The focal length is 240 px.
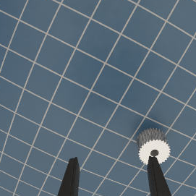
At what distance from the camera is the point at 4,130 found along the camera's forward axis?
18.7 centimetres

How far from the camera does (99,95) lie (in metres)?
0.170

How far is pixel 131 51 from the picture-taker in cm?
15.6

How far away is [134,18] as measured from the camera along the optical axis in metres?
0.148
